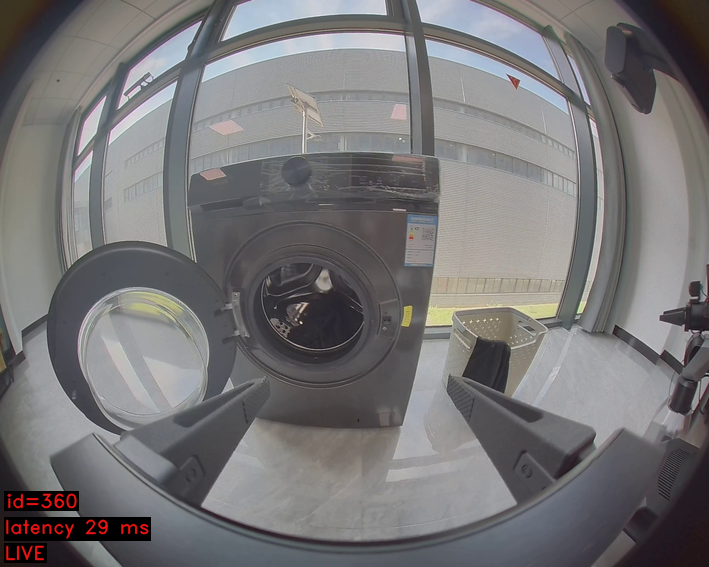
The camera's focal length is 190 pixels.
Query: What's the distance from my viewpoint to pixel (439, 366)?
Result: 920 millimeters
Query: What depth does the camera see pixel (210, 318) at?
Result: 379 millimeters
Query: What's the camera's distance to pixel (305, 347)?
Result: 575 millimeters
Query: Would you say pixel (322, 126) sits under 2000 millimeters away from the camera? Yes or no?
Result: yes
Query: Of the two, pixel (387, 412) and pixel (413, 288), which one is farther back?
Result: pixel (387, 412)
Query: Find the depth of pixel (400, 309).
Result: 446 millimeters
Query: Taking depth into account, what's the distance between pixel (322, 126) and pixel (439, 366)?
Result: 1448 millimeters
